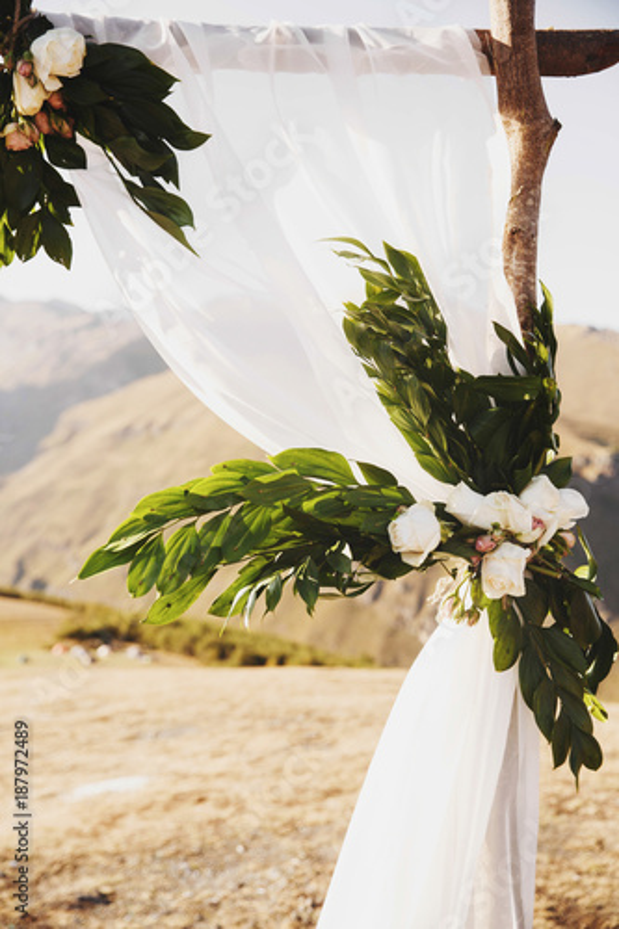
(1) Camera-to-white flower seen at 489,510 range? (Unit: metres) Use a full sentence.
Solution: The white flower seen at 489,510 appears at a camera distance of 1.33 m.
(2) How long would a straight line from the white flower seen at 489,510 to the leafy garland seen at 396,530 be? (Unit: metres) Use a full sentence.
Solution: The Euclidean distance from the white flower seen at 489,510 to the leafy garland seen at 396,530 measures 0.10 m.
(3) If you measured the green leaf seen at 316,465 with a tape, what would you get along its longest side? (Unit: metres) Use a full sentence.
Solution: At full length, the green leaf seen at 316,465 measures close to 0.09 m.
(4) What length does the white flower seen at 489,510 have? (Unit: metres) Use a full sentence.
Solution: Measured end to end, the white flower seen at 489,510 is approximately 0.09 m.
